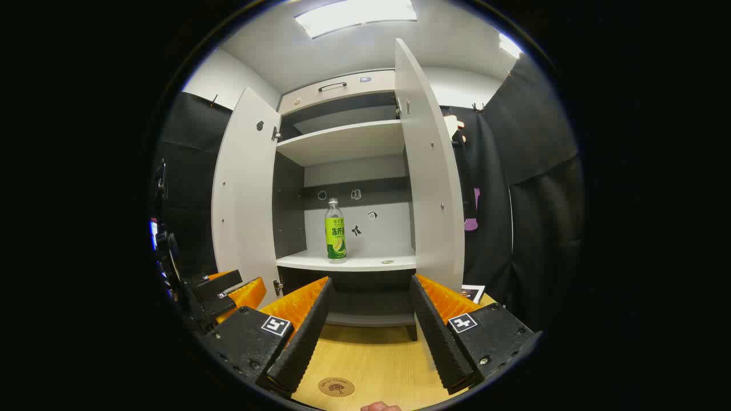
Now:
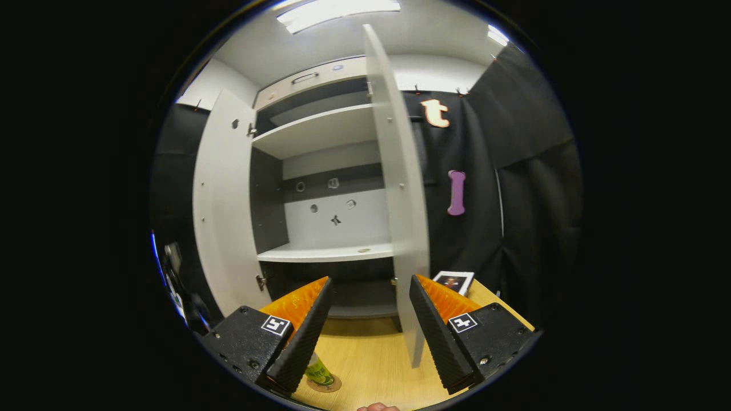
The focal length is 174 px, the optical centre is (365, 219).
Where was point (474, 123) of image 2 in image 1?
[489, 139]
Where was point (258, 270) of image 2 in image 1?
[276, 275]
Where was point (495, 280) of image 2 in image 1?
[503, 294]
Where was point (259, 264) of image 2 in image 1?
[277, 269]
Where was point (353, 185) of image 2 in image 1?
[375, 197]
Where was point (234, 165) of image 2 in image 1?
[258, 168]
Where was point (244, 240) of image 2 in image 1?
[264, 244]
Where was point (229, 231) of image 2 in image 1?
[249, 234]
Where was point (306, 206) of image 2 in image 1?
[327, 215]
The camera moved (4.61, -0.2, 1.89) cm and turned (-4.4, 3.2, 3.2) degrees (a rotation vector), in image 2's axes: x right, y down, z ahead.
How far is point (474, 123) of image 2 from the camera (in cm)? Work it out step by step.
Same point in image 1: (489, 139)
Lens distortion: too large to triangulate
Estimated depth ≈ 72.7 cm
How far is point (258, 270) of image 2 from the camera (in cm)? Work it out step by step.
Same point in image 1: (276, 275)
Lens distortion: too large to triangulate
Estimated depth ≈ 51.1 cm
